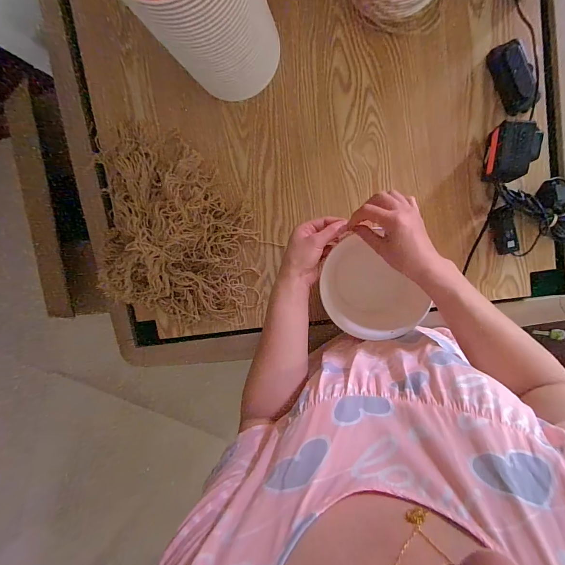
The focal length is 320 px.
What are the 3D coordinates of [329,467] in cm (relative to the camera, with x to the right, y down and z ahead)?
(4.0, 15.5, 26.3)

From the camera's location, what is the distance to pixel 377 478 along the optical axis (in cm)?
24.8

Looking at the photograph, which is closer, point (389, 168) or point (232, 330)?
point (389, 168)

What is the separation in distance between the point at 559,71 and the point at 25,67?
912mm

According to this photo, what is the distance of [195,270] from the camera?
0.621m

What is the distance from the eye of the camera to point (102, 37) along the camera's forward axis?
0.635 m

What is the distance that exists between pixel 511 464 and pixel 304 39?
0.665 meters

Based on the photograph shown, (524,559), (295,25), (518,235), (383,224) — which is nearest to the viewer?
(524,559)

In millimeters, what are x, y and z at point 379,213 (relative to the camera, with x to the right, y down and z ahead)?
(122, -86, 394)

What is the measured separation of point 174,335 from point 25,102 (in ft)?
1.589

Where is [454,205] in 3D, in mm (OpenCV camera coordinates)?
(302, -133, 542)

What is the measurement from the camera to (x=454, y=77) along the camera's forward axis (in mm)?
526

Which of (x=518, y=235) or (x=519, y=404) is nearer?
(x=519, y=404)

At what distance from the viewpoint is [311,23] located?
0.559 m

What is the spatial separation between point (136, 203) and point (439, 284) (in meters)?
0.523

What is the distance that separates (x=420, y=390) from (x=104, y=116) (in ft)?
2.377

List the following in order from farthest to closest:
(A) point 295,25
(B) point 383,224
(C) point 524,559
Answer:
(A) point 295,25 > (B) point 383,224 > (C) point 524,559

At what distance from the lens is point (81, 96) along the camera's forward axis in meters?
0.682

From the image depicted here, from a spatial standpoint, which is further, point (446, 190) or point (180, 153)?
point (180, 153)

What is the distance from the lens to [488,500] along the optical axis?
0.681 ft

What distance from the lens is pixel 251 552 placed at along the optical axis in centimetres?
22.4

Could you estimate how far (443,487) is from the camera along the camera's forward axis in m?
0.227

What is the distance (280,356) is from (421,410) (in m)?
0.200
